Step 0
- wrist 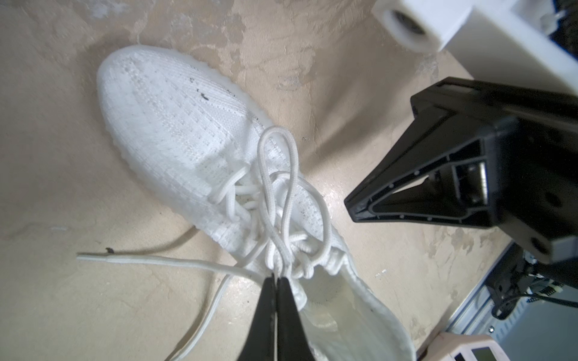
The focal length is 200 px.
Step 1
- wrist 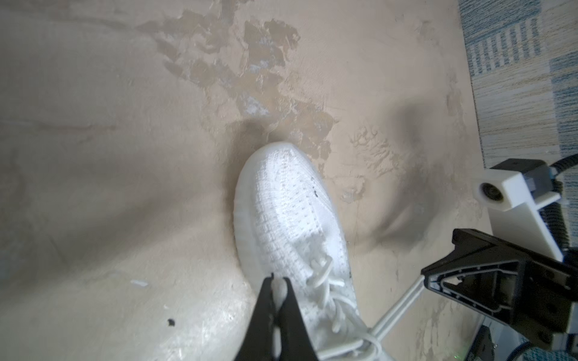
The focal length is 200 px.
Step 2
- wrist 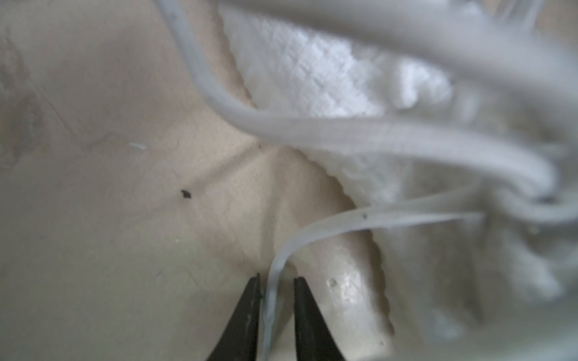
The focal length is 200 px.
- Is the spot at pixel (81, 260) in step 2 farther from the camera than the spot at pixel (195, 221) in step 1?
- no
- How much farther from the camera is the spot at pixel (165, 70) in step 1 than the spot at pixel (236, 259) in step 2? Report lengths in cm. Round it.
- 4 centimeters
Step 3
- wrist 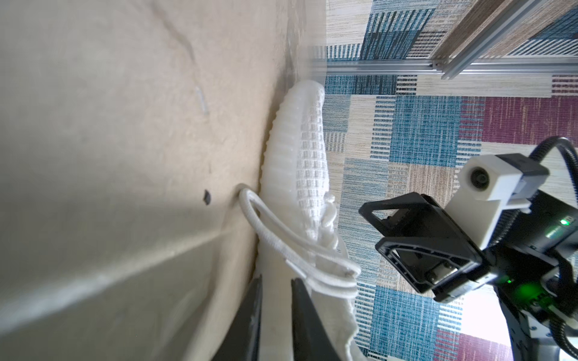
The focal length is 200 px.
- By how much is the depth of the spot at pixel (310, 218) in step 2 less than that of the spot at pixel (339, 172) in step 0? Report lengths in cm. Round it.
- 10 centimeters
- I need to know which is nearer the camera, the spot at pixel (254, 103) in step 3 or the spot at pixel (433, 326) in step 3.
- the spot at pixel (254, 103) in step 3
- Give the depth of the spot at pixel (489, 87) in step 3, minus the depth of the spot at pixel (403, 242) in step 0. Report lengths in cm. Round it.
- 40 centimeters
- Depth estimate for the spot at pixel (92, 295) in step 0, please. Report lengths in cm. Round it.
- about 15 centimeters
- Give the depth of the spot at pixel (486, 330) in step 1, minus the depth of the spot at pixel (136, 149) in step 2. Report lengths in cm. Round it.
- 30 centimeters
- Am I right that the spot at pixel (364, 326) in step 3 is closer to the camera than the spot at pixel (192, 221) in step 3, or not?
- no
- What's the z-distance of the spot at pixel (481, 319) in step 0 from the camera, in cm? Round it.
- about 29 centimeters
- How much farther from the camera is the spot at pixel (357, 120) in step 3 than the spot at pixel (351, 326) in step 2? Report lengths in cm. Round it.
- 63 centimeters
